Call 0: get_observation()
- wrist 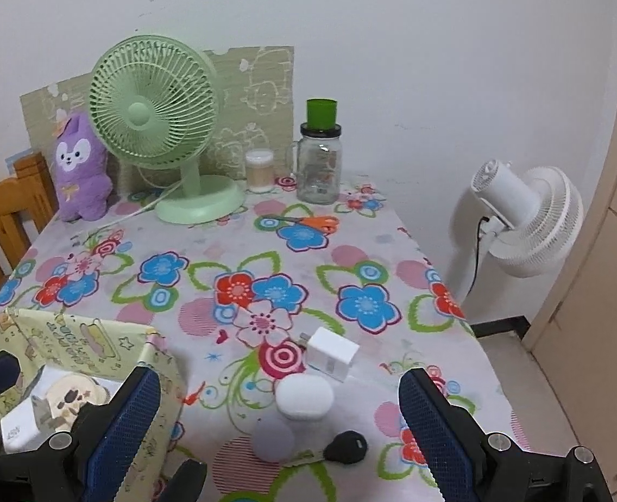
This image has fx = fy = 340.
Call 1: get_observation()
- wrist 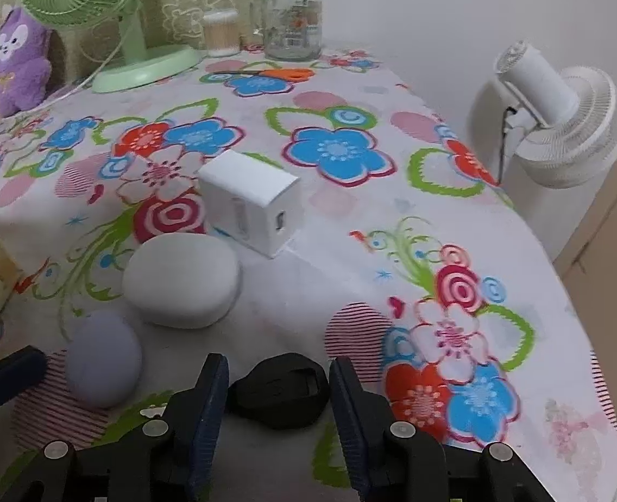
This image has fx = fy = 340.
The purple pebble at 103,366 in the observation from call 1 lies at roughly 112 mm from the camera.
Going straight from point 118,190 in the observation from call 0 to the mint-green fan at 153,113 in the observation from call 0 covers 343 mm.
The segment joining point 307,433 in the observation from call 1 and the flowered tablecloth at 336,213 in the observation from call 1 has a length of 121 mm.
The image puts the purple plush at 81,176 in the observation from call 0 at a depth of 520 mm.
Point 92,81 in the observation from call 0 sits 369 mm from the camera.
